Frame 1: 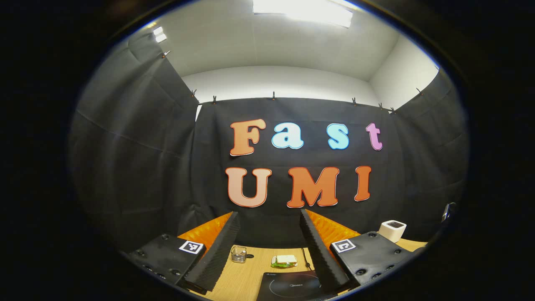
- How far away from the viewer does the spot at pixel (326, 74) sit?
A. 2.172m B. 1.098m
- A. 2.172m
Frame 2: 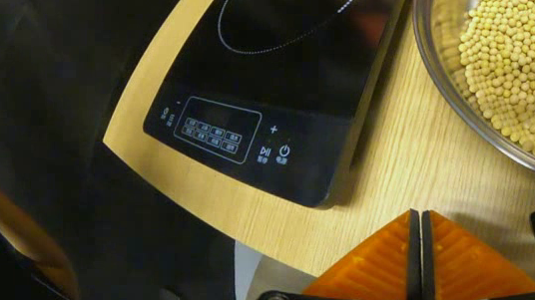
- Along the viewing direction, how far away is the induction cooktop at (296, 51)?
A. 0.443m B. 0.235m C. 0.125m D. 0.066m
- B. 0.235m
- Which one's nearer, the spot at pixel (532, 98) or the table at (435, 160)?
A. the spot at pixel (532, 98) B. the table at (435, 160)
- A. the spot at pixel (532, 98)
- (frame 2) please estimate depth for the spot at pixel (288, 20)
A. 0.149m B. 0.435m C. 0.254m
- C. 0.254m
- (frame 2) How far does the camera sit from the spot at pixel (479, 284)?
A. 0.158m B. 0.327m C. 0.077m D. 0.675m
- C. 0.077m
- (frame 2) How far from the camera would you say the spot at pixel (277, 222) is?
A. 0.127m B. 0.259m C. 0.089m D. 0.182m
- B. 0.259m
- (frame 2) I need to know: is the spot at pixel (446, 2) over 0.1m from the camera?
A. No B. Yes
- B. Yes
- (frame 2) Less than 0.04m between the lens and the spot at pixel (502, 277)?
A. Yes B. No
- B. No
